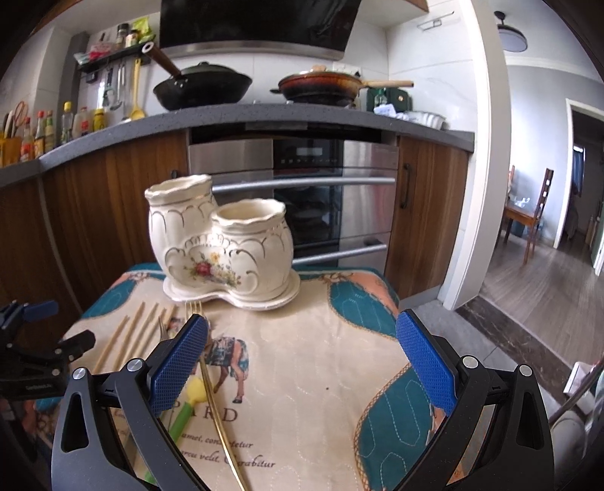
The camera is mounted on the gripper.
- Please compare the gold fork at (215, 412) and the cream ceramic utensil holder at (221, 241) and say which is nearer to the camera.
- the gold fork
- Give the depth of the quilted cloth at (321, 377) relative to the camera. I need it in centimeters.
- 18 cm
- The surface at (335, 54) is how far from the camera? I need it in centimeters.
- 85 cm
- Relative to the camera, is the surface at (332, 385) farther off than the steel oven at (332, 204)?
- no
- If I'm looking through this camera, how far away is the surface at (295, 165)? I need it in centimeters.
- 55 cm
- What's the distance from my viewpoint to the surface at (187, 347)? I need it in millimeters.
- 82 mm
